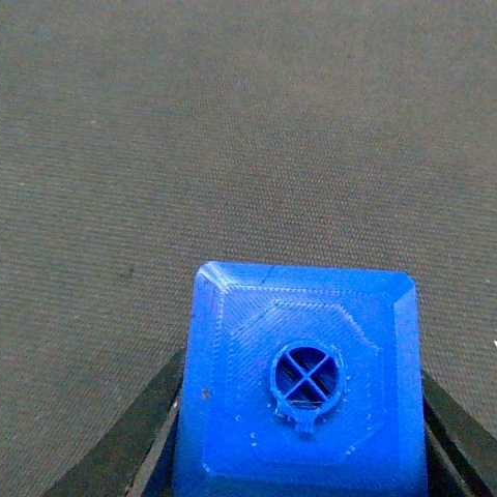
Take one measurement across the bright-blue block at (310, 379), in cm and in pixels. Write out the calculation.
True size ≈ 4.2 cm
Endpoints: (184, 379), (420, 379)
Size in the image = 420 - 184 = 236 px
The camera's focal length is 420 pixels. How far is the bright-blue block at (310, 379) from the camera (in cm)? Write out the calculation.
Depth = focal length · true size / size in the image = 420 · 4.2 / 236 = 7.5 cm
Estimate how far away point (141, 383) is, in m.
0.155
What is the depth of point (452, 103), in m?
0.212
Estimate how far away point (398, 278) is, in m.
0.080
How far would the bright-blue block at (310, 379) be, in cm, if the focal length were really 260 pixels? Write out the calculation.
Depth = focal length · true size / size in the image = 260 · 4.2 / 236 = 4.6 cm
